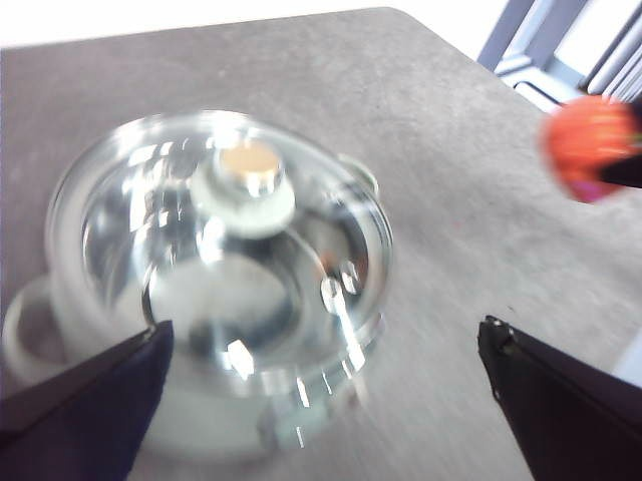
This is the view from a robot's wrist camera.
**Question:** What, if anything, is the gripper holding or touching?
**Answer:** Nothing

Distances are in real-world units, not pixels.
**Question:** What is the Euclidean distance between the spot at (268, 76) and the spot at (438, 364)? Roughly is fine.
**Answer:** approx. 52 cm

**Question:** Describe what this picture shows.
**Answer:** A shiny metal pot with a reflective lid sits on a dark grey surface between two dark gripper fingers, with a blurry orange-red object at the right edge.

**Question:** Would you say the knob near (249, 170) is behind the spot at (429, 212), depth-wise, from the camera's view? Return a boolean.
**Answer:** false

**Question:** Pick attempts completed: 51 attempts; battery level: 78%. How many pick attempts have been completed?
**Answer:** 51 pick attempts have been completed.

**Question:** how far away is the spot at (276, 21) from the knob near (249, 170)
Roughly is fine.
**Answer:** approx. 71 cm

